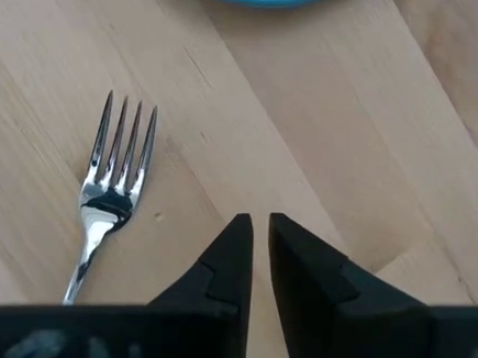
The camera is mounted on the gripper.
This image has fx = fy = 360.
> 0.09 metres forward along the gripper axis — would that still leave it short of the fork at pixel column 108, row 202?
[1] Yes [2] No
[2]
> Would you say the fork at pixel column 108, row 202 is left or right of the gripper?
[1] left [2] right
[1]
